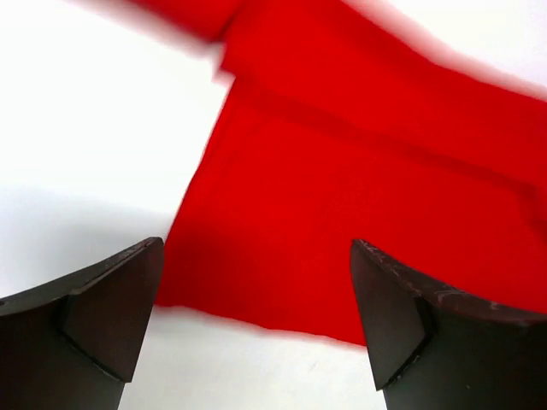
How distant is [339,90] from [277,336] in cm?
24.6

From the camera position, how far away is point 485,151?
0.358 metres

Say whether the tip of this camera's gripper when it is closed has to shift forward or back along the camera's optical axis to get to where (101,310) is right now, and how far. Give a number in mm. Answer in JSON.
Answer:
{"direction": "back", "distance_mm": 53}

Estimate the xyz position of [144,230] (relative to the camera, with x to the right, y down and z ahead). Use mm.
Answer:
(-107, 19, 292)

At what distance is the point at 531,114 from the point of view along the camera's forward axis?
1.214 ft

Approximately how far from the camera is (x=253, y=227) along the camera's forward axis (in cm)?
31.3

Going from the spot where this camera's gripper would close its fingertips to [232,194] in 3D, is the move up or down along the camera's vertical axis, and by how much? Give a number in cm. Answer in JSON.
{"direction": "up", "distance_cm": 2.9}

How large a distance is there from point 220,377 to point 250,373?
0.030 m

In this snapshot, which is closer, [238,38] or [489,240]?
[238,38]

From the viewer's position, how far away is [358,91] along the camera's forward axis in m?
0.319

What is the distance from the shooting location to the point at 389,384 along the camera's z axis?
101mm

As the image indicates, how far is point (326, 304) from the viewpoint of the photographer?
0.337 metres

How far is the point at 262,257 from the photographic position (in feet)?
1.041

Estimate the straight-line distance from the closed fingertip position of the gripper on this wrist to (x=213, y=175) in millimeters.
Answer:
163

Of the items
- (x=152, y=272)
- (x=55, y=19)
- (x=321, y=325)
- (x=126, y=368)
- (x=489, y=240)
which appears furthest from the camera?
(x=489, y=240)

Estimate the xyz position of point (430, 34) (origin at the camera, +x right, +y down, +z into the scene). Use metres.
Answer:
(0.167, -0.177, 0.339)

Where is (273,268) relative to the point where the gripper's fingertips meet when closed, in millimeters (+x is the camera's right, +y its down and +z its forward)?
(12, 41, 171)

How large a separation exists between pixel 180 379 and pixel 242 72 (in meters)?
0.288

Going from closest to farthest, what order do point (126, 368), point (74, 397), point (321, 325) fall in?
point (74, 397)
point (126, 368)
point (321, 325)

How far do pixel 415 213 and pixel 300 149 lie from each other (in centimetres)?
14.2

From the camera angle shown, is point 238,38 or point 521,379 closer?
point 521,379

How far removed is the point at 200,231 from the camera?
30.2cm

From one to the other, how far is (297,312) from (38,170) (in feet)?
0.854

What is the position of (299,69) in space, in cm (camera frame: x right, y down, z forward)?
(3.0, -12.6, 30.4)

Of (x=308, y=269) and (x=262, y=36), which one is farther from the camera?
(x=308, y=269)

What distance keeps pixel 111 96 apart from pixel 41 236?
0.129 meters

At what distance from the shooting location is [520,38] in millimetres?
365
